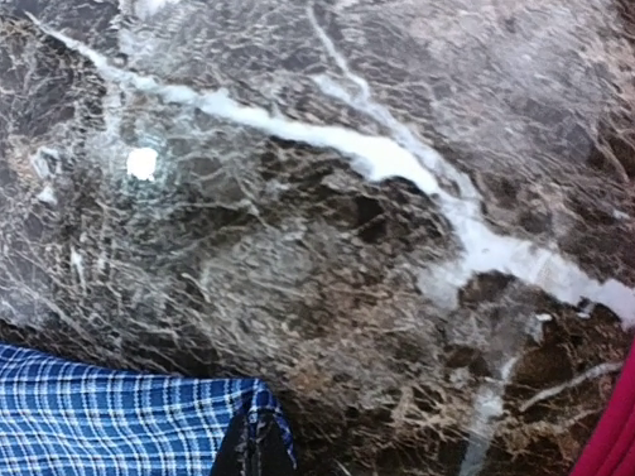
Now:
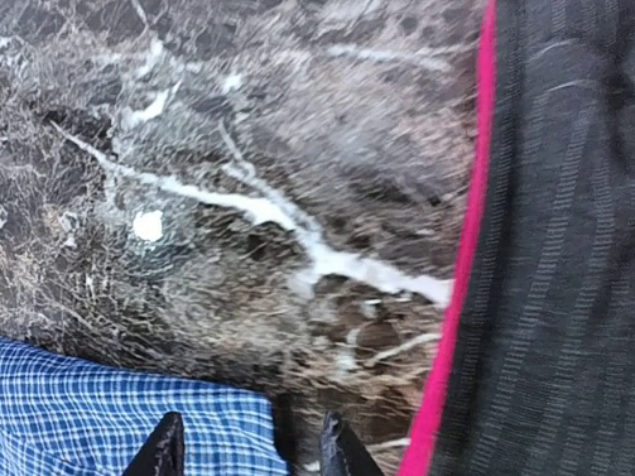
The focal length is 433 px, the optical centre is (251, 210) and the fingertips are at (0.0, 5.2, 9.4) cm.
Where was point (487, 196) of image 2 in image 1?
out of view
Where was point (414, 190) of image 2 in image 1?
[612, 148]
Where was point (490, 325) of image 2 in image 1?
out of view
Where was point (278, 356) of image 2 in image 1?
[390, 396]
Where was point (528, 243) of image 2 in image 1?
out of view
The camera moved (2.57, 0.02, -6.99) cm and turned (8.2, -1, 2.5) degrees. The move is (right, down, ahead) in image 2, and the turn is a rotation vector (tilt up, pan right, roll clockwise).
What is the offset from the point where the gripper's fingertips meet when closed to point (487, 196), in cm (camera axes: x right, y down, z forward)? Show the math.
Same point in image 1: out of view, so can't triangulate
Depth by eye ≈ 11.0 cm
Right of the camera ≈ 6.7 cm
Down from the camera ≈ -0.4 cm
From the fingertips = (right, down, depth) − fingertips = (6.7, -0.4, 11.0) − (0.0, 5.2, 9.4) = (6.7, -5.6, 1.6) cm
Is that point where the fingertips would close? no
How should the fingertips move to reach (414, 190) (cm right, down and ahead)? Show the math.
Same point in image 1: (612, 148)
Lens distortion: too large to triangulate
Depth by eye ≈ 14.4 cm
Right of the camera ≈ 5.7 cm
Down from the camera ≈ -0.7 cm
From the fingertips = (right, down, depth) − fingertips = (5.7, -0.7, 14.4) − (0.0, 5.2, 9.4) = (5.7, -5.9, 5.0) cm
Is that point where the fingertips would close? no
